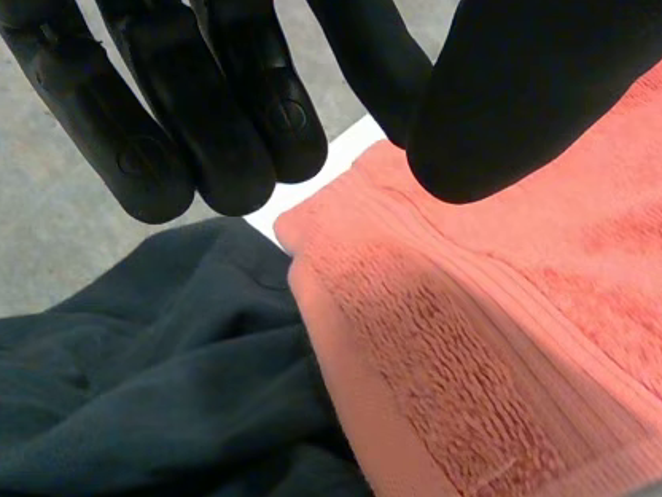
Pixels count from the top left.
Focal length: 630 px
Input: The spot at (x=31, y=129) — depth?
Output: about 0.501 meters
Input: The spot at (x=7, y=185) — depth?
Output: about 0.504 meters
Input: Tell me the distance from the viewpoint to the spot at (x=23, y=150).
Output: about 0.502 meters
Input: Does the spot at (x=325, y=66) lie beyond 1 meter of the camera?
Output: no
Input: The spot at (x=118, y=219) — depth?
Output: about 0.547 meters
Input: depth of the spot at (x=406, y=3)
Output: about 0.614 meters
Input: Could you estimate how far the spot at (x=419, y=24) is from the camera?
Output: about 0.624 meters
